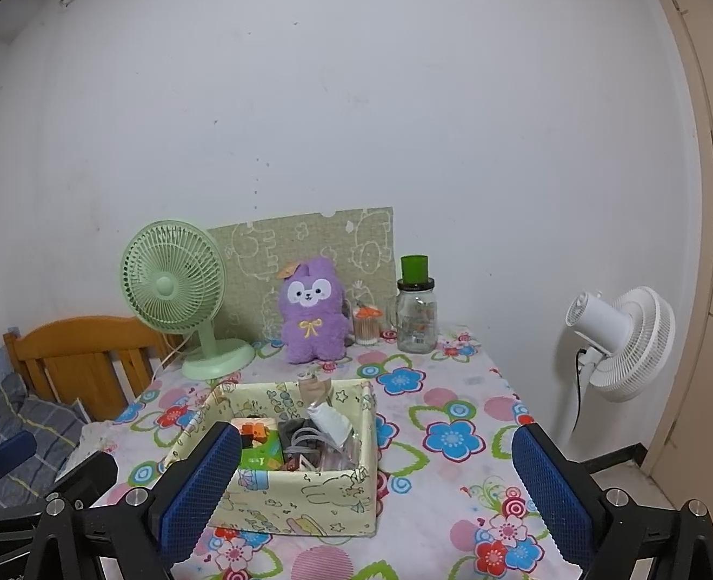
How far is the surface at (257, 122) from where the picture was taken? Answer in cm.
The depth of the surface at (257, 122) is 67.2 centimetres.
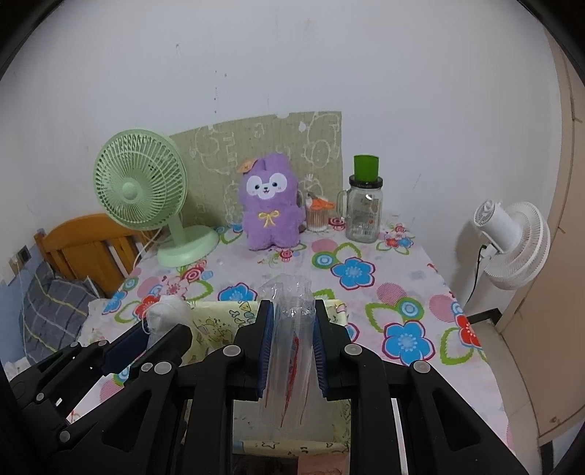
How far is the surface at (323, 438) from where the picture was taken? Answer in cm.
The depth of the surface at (323, 438) is 17.5 centimetres.
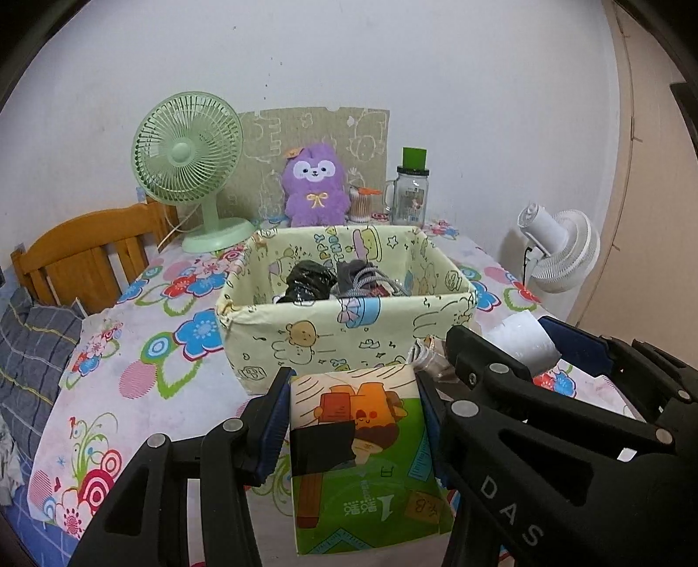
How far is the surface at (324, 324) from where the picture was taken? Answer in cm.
The depth of the surface at (324, 324) is 17.7 centimetres.
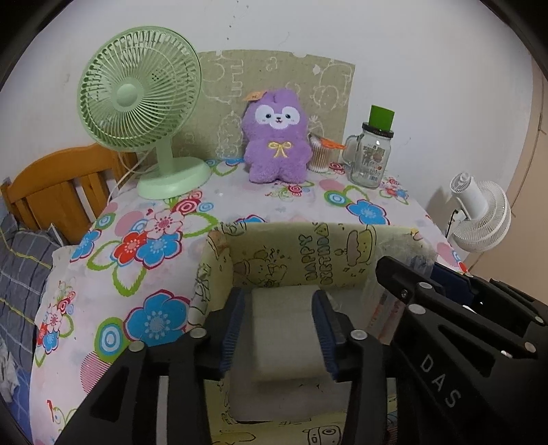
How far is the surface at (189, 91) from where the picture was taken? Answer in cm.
The depth of the surface at (189, 91) is 23.9 centimetres.
